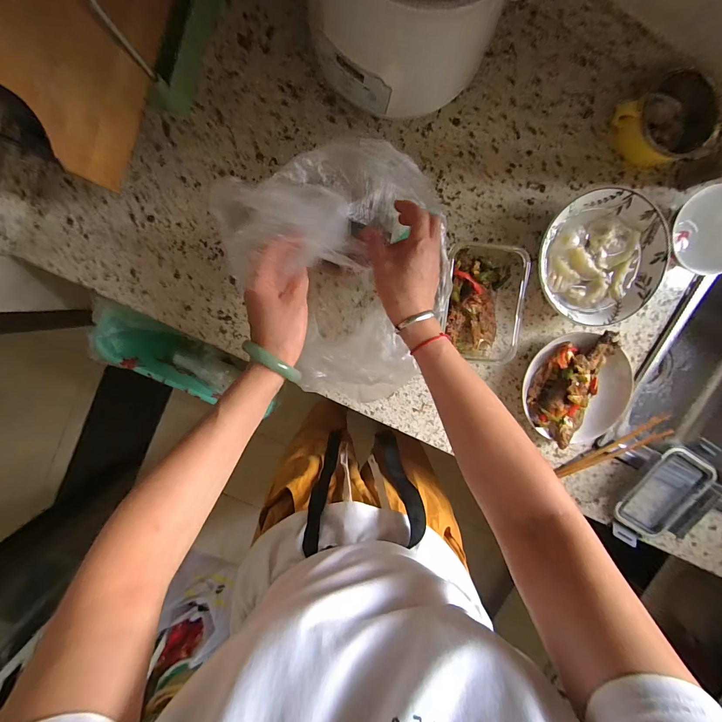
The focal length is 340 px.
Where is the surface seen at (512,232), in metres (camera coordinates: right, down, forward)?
(0.217, -0.185, 0.482)

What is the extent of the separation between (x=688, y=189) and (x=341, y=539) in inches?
26.58

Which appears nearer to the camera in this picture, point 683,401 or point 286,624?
point 286,624

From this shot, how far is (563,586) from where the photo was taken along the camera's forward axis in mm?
236

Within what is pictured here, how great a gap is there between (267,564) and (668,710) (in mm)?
355

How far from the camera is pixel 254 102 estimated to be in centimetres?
43.8

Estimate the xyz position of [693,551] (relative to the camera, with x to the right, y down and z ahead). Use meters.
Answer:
(0.576, 0.330, 0.582)

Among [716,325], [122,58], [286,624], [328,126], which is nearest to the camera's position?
[286,624]

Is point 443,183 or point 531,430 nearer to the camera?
point 443,183

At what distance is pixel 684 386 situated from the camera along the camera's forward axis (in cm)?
74.7

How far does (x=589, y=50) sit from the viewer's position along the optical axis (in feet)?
1.415

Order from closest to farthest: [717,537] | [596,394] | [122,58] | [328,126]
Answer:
[122,58] → [328,126] → [596,394] → [717,537]

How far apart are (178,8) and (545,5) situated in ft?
1.438

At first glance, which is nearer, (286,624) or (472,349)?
(286,624)

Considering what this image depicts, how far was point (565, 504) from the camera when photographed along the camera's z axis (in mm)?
274

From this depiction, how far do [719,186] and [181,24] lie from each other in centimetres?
71.0

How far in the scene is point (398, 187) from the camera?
0.389 m

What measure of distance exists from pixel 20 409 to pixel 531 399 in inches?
93.36

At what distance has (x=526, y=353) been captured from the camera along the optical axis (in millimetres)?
513

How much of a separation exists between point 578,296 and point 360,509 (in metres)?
0.412

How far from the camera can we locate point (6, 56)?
250mm

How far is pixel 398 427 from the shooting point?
20.57 inches

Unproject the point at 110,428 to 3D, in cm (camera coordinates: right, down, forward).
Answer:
(-99.3, 26.7, 133.4)
